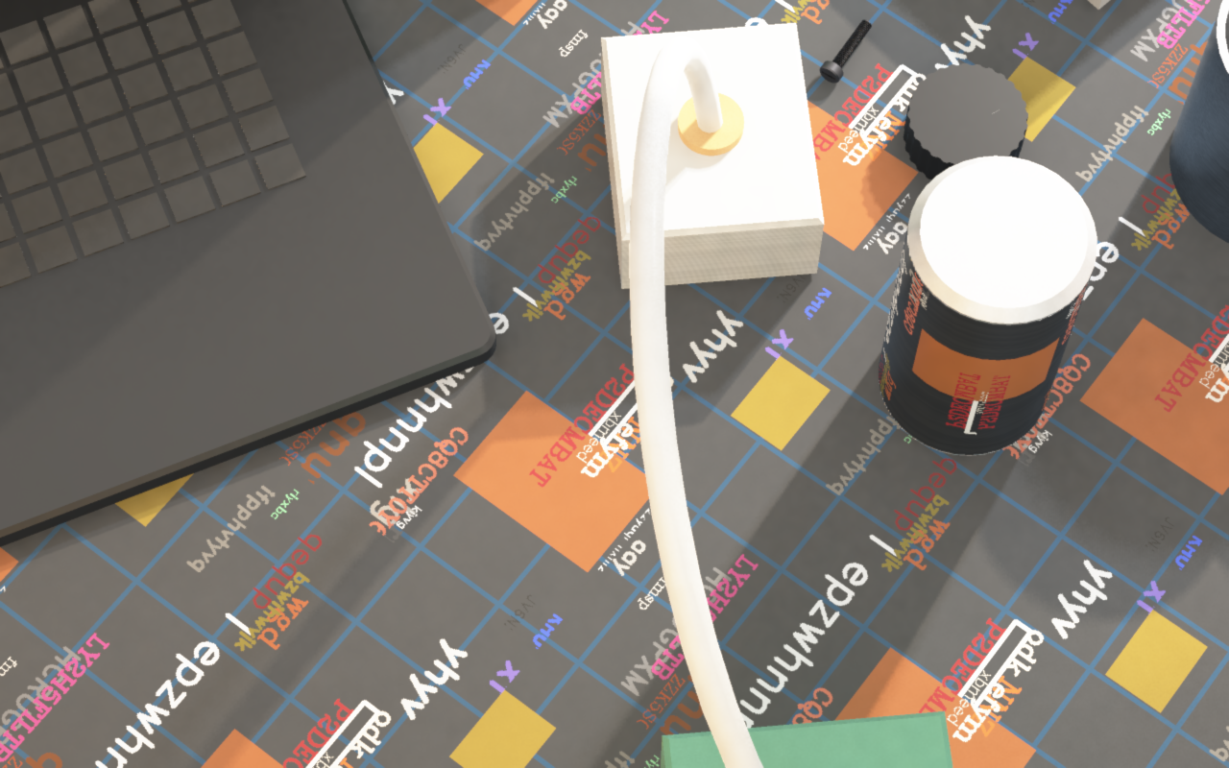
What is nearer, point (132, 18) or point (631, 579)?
point (631, 579)

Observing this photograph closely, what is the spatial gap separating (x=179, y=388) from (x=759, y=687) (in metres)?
0.25

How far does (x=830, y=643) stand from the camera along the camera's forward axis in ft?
3.29

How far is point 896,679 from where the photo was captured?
997 mm

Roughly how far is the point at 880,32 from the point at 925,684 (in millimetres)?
283

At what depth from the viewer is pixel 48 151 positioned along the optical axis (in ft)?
3.53

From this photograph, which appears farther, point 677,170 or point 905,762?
point 677,170

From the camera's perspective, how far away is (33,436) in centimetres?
102.5

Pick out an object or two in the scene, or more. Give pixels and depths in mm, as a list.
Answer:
- cap (963, 118): 1077 mm
- bolt (844, 54): 1104 mm

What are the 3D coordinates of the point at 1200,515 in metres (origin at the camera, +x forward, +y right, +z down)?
(1.025, 0.222, 0.050)

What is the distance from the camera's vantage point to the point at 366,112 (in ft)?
3.56

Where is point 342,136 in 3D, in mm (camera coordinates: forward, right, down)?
(1081, -109, -99)

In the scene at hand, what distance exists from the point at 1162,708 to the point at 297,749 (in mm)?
317

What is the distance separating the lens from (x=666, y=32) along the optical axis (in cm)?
111.6

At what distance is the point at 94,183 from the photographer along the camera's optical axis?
1070mm

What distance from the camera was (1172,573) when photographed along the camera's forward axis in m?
1.01

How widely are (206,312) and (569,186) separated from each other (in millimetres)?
154

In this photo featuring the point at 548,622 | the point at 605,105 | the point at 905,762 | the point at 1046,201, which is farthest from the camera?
the point at 605,105
